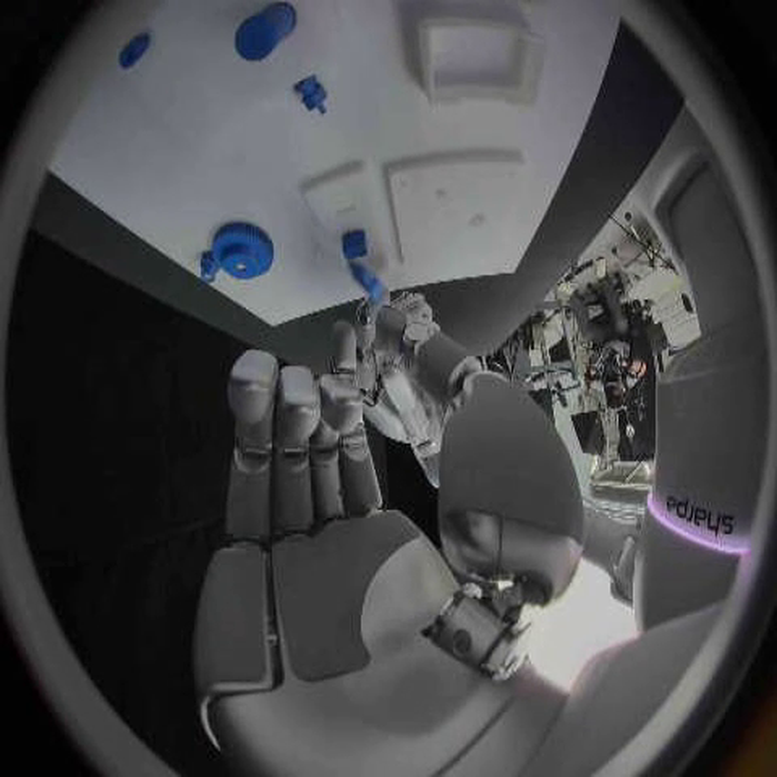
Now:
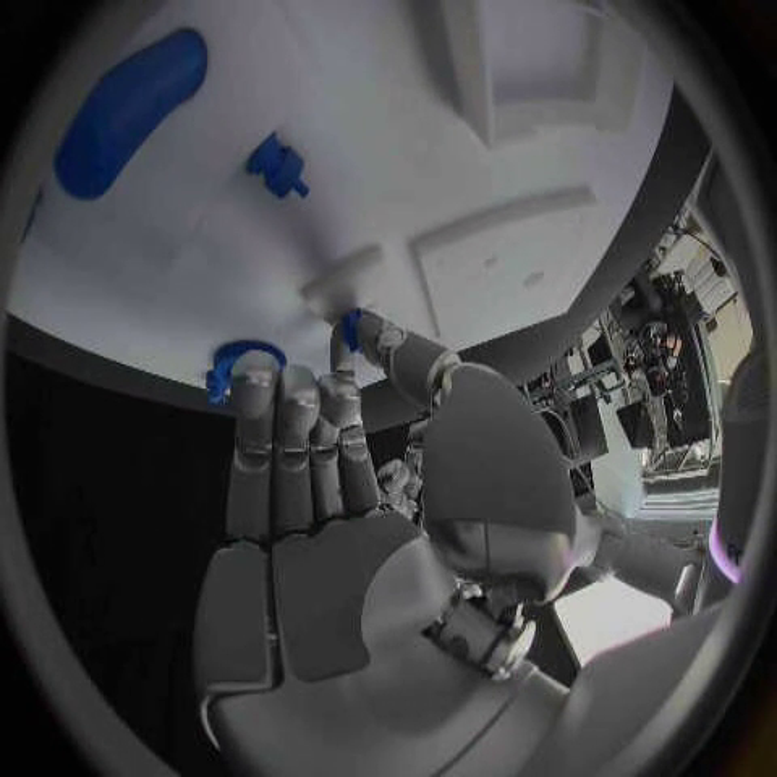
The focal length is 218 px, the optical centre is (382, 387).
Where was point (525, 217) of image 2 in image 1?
[467, 162]
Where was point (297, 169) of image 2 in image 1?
[322, 97]
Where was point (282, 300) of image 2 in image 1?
[285, 190]
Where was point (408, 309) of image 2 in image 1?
[378, 224]
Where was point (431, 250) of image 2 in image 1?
[398, 172]
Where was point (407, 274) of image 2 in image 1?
[379, 191]
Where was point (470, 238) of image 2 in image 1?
[425, 169]
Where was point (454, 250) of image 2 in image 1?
[414, 176]
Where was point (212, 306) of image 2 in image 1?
[230, 183]
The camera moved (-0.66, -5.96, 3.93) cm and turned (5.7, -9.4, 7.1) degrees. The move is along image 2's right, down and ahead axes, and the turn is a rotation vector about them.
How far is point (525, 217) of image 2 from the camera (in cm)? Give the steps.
Match in image 1: (467, 162)
Lens distortion: too large to triangulate
Estimated depth ≈ 8.5 cm
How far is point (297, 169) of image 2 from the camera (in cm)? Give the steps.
Match in image 1: (322, 97)
Lens distortion: too large to triangulate
Estimated depth ≈ 5.5 cm
